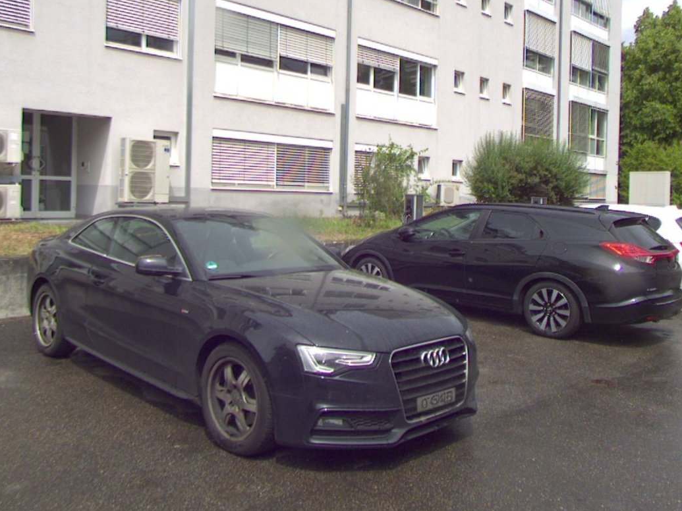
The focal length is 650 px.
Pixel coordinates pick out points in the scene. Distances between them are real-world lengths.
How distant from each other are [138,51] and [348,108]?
22.4ft

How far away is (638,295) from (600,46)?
28.4m

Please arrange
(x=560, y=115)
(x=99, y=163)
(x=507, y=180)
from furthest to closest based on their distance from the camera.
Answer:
1. (x=560, y=115)
2. (x=507, y=180)
3. (x=99, y=163)

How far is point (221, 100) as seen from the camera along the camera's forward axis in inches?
612

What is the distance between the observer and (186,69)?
14743 mm

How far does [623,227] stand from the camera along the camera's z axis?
7.34 meters

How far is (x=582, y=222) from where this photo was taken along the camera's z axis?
24.6 ft

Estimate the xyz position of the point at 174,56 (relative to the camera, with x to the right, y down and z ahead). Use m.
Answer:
(-3.82, -4.40, 14.50)

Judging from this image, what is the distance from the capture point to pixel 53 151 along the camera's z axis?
51.5 ft

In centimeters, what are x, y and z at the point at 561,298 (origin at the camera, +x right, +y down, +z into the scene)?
(246, 45, 762)

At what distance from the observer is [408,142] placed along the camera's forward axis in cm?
2122

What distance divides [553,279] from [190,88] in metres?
10.2

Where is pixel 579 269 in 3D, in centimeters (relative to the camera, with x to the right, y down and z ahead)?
(257, 13, 733)

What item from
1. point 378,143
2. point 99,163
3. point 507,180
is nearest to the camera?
point 99,163

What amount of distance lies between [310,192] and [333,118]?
2247 mm

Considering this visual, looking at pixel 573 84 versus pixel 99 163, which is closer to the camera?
pixel 99 163

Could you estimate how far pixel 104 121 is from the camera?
1368 cm

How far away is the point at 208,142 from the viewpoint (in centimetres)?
1539

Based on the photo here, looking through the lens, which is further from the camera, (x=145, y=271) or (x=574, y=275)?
(x=574, y=275)

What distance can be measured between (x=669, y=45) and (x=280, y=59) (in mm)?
30074

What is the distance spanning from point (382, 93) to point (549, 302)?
13926 mm

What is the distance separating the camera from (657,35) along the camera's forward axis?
138ft
